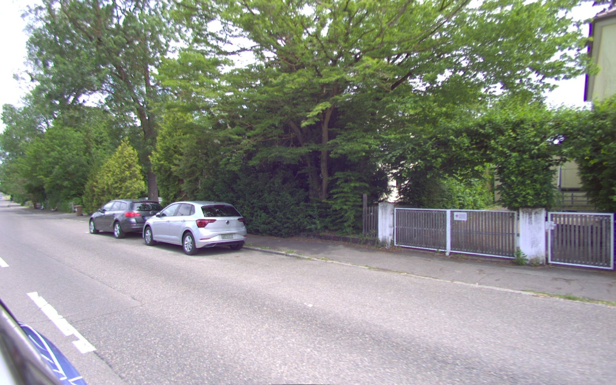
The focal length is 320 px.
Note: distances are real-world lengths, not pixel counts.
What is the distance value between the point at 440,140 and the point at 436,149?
84 cm

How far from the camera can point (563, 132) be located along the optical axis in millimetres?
6468

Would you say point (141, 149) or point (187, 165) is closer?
point (187, 165)

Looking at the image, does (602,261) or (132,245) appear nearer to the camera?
(602,261)

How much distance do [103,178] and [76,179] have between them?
46.4ft

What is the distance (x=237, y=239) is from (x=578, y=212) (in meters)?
7.94

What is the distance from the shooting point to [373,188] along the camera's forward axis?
1266 centimetres

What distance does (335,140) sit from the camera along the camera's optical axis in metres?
11.7

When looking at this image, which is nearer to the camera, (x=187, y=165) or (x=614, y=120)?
(x=614, y=120)

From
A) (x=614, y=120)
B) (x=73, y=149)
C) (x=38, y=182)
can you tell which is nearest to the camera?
(x=614, y=120)

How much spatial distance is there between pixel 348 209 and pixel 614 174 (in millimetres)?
6280

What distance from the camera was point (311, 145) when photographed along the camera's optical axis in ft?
36.7

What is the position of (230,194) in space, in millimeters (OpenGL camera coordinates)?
(-2899, -124, -12781)

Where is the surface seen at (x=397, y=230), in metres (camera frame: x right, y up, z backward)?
(2.72, -1.09, -9.24)

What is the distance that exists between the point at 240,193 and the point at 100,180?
57.9 feet

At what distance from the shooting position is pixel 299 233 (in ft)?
37.9

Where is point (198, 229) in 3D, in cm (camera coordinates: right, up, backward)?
(-275, -97, -837)

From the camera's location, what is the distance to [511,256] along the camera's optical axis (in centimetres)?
732

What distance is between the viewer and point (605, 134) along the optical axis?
650cm

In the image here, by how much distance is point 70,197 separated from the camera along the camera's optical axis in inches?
1376

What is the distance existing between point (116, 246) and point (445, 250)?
9.67m

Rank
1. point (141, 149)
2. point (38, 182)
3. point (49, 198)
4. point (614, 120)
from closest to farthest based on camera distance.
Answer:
point (614, 120)
point (141, 149)
point (38, 182)
point (49, 198)

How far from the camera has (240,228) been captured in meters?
9.18
